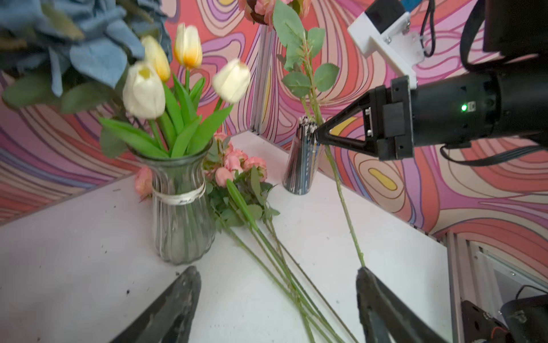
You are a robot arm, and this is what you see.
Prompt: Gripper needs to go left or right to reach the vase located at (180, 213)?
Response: It's left for the vase located at (180, 213).

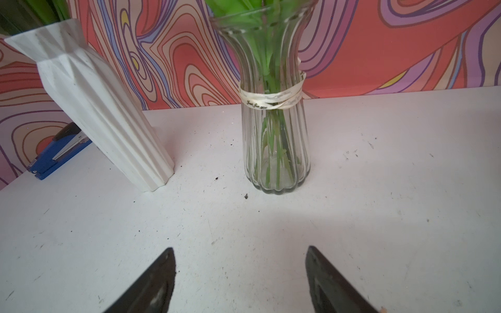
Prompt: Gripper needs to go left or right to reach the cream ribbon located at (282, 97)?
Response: It's right for the cream ribbon located at (282, 97).

